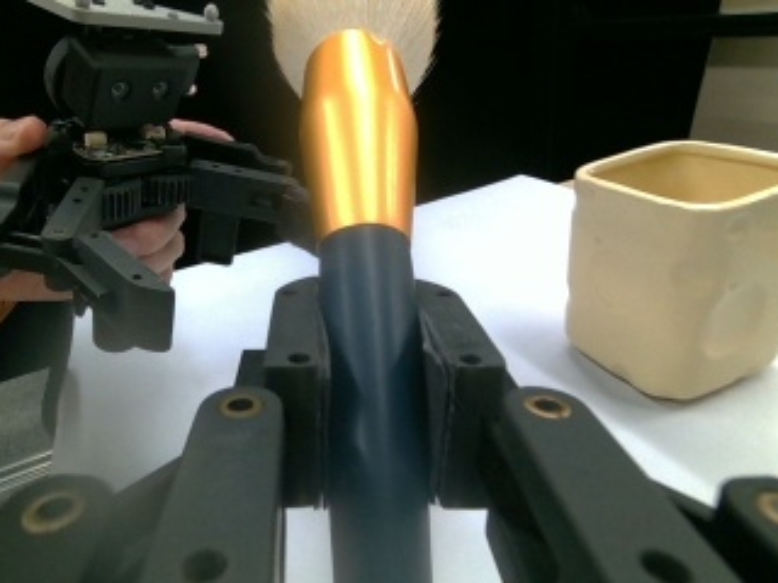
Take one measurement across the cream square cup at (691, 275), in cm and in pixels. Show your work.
Real size ≈ 13.5 cm
Edges: (678, 399), (706, 143)
Apparent size = sqrt((706 - 678)^2 + (399 - 143)^2) = 258 px
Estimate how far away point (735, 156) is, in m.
0.26
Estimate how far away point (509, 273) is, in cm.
41.1
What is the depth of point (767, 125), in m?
1.25
